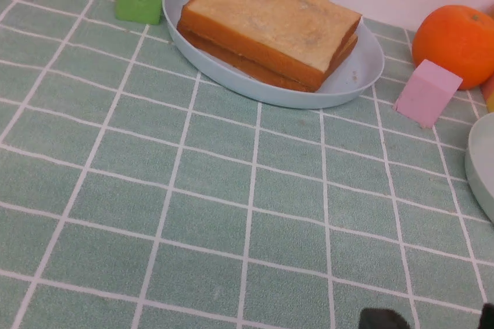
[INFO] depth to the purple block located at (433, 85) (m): 0.410
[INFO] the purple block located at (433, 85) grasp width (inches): 1.4
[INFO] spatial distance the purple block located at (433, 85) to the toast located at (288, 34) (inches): 4.7
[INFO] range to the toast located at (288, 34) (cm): 40.6
